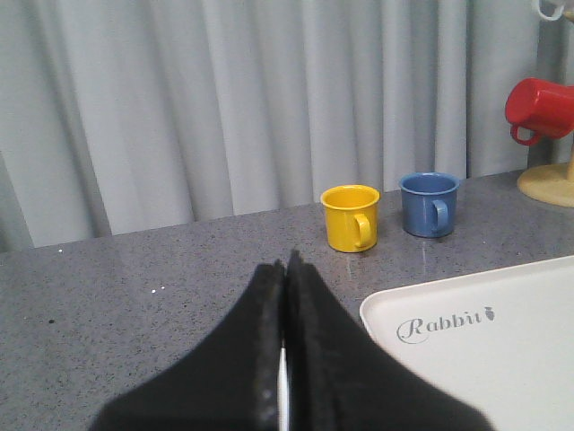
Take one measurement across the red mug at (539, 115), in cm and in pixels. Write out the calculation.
Actual size: about 9.1 cm
Edges: (539, 79), (539, 139)
Size in the image = 139 - 79 = 60 px
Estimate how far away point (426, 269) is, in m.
0.527
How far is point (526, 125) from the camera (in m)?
0.626
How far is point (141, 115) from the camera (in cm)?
66.1
